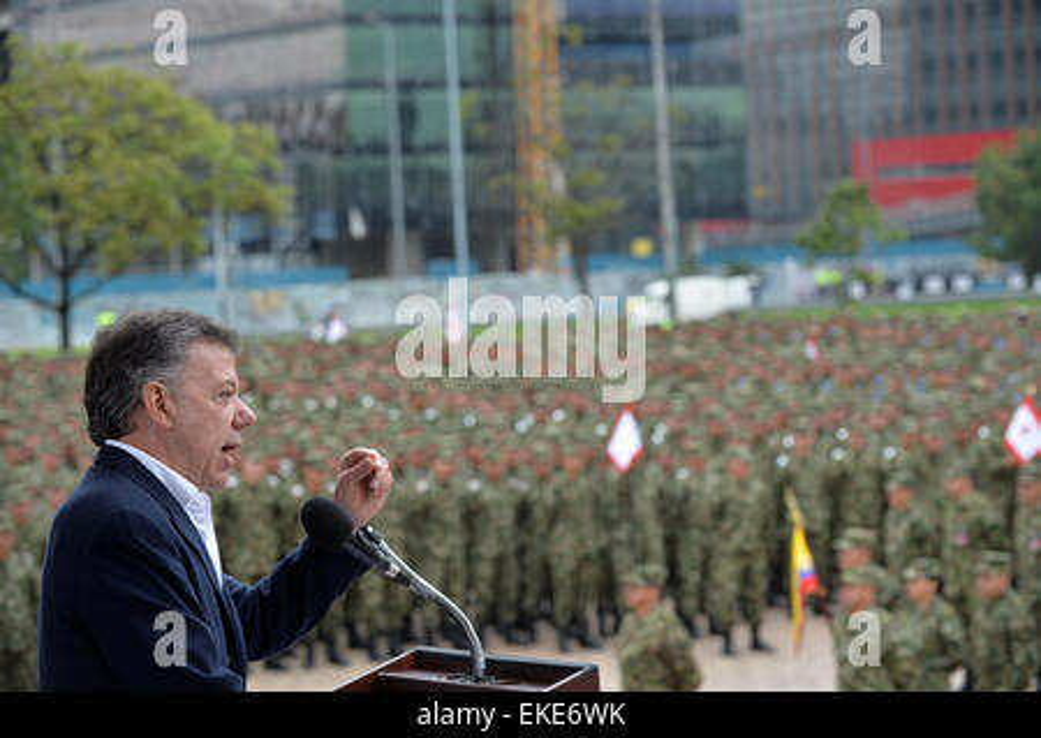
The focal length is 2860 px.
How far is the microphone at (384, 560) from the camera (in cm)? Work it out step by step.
Edge pixels: (306, 502), (486, 661)
Physical span parallel to the image plane: about 36.0 cm
Apparent span = sqrt((486 - 306)^2 + (661 - 502)^2) = 240 px
Distance = focal length * physical span / apparent span = 2860 * 36.0 / 240 = 429.0 cm
